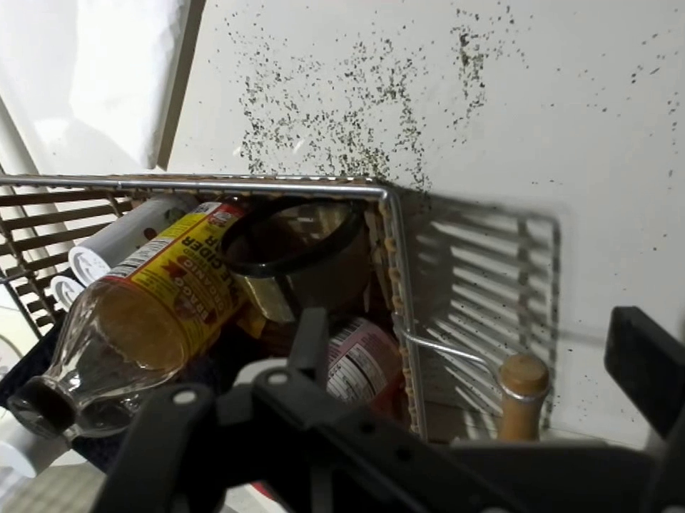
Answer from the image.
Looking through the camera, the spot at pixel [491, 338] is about 0.36 m away.
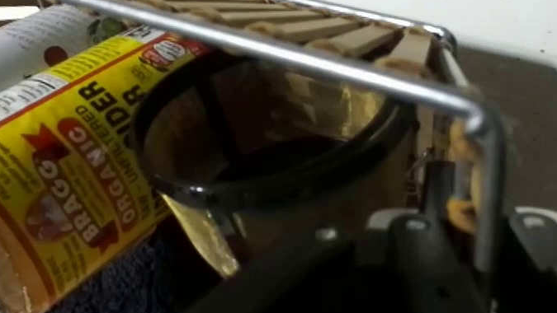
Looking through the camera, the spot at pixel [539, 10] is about 0.22 m away.
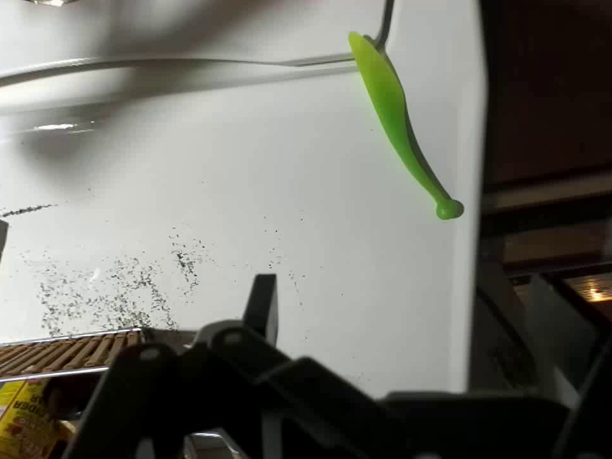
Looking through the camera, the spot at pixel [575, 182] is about 1.24 m away.
